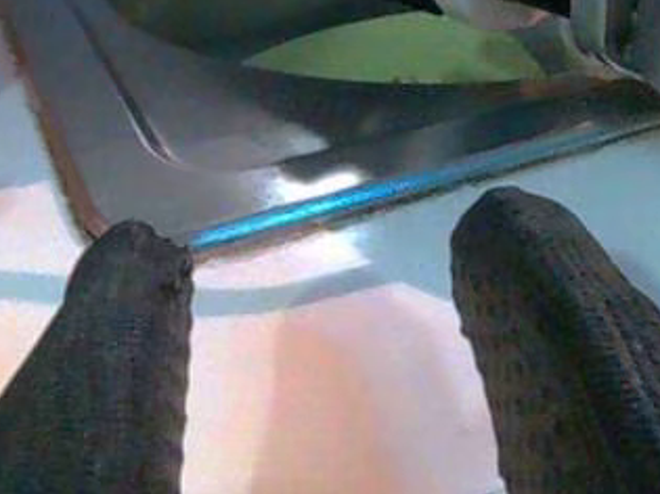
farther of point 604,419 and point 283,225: point 283,225
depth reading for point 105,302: 8.0cm
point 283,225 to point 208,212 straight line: 1.6cm
